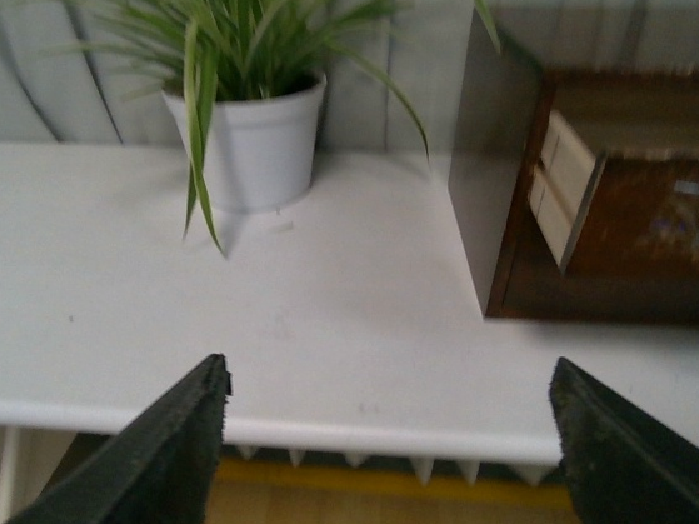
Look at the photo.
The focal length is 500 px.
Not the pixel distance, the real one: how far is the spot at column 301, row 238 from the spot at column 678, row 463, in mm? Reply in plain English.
The straight-line distance between the spot at column 301, row 238 and the spot at column 678, row 463 is 471 millimetres.

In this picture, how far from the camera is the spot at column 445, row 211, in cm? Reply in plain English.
The distance between the lens and the spot at column 445, row 211 is 58.0 centimetres.

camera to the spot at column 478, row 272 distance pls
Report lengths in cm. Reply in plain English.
The estimated depth of the spot at column 478, row 272 from the camera is 44.9 centimetres.

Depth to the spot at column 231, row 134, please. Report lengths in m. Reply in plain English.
The estimated depth of the spot at column 231, row 134 from the camera is 0.499 metres.

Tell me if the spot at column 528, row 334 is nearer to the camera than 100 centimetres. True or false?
true

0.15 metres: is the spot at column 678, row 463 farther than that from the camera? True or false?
false

